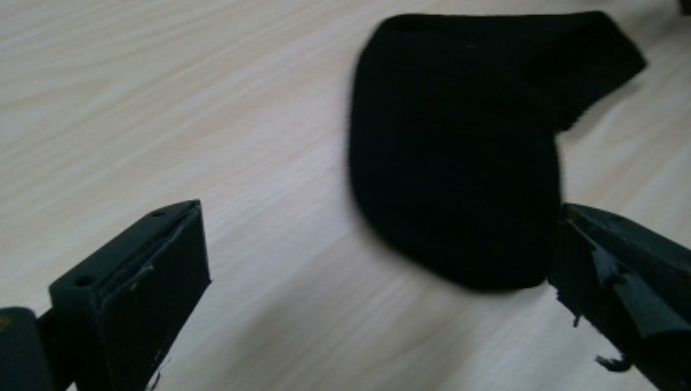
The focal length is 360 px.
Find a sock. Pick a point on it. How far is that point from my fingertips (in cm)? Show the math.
Where the fingertips would meet: at (375, 219), depth ≈ 11.4 cm
Sock: at (476, 83), depth ≈ 15.7 cm
Ahead = object depth − fingertip depth = 15.7 − 11.4 = 4.3 cm
Right of the fingertips ≈ 4.9 cm
Down from the fingertips ≈ -5.7 cm
Distance = √(ahead² + right² + down²) = √(4.3² + 4.9² + (-5.7)²) = 8.7 cm
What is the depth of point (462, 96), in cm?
15.7
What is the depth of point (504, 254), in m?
0.131
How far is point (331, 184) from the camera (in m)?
0.146
